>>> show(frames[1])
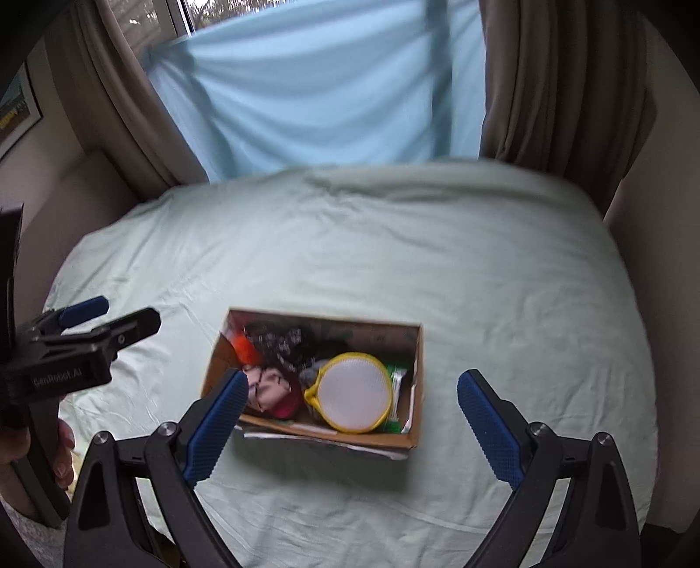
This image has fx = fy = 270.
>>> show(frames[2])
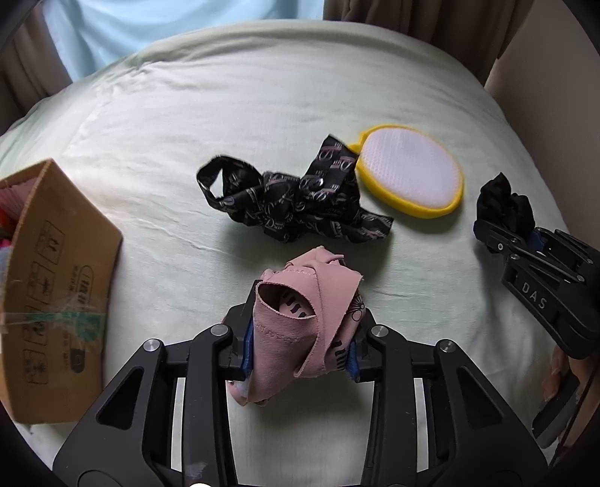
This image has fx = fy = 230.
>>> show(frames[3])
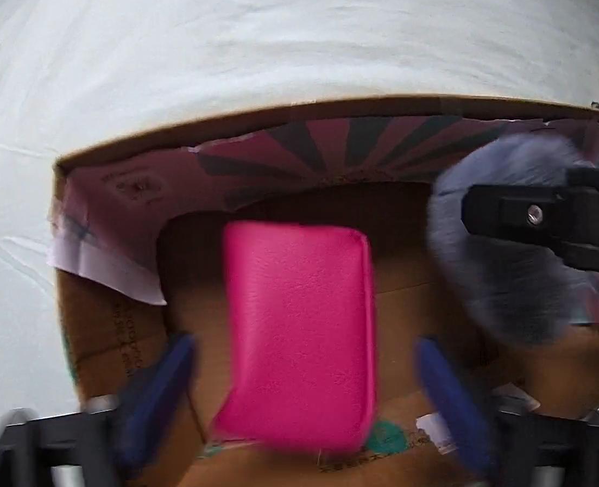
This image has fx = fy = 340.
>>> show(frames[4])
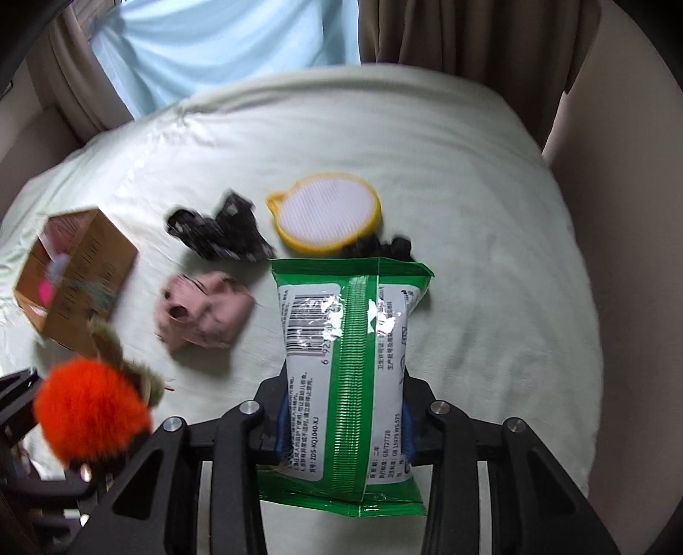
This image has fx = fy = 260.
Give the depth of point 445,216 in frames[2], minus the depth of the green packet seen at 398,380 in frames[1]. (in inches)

-6.9

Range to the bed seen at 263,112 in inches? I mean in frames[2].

9.5

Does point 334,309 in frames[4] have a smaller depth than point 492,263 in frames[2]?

Yes

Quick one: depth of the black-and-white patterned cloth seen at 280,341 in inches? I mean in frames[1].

15.2

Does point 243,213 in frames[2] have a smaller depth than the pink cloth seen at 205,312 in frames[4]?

Yes

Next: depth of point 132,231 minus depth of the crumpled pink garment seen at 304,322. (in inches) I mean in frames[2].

3.4

